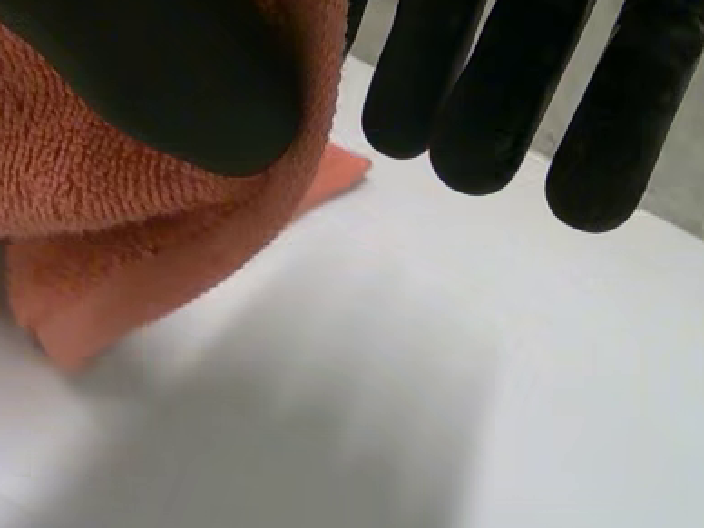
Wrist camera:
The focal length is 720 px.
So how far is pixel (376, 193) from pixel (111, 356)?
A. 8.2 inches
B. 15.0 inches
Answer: A. 8.2 inches
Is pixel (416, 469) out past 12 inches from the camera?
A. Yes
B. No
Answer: B. No
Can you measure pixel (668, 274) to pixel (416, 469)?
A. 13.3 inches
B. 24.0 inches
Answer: A. 13.3 inches
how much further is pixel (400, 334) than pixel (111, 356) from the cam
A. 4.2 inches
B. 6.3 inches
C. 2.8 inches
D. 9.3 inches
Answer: C. 2.8 inches
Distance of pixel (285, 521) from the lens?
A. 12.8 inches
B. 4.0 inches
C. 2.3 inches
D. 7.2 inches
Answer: D. 7.2 inches
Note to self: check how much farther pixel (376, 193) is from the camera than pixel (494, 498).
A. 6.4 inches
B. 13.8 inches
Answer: A. 6.4 inches
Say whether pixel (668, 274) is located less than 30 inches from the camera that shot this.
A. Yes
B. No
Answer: A. Yes
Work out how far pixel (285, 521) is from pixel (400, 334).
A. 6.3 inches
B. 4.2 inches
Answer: B. 4.2 inches
